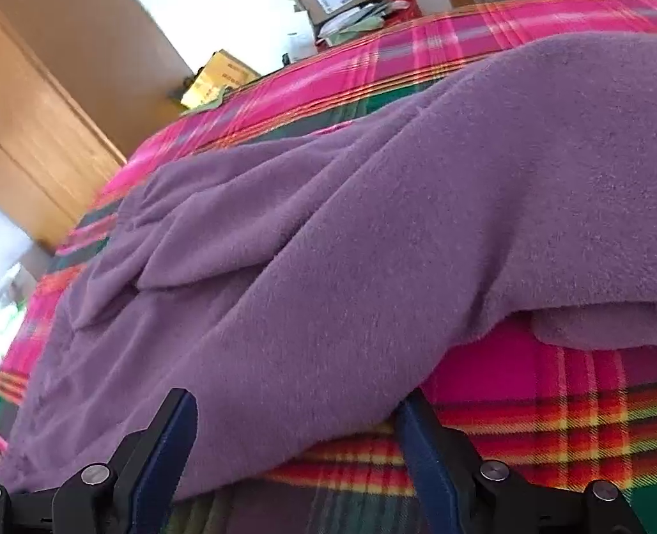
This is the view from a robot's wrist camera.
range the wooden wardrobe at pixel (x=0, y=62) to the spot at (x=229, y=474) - 1231 millimeters
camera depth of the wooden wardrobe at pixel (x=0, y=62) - 700 millimeters
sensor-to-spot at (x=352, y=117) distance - 279 millimeters
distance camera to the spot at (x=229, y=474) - 126 millimeters
